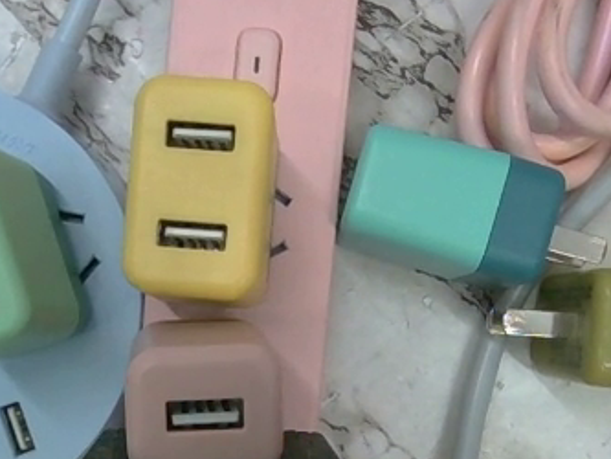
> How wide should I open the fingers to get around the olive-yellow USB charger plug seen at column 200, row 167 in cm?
2.6cm
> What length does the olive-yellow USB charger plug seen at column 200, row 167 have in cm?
4.0cm
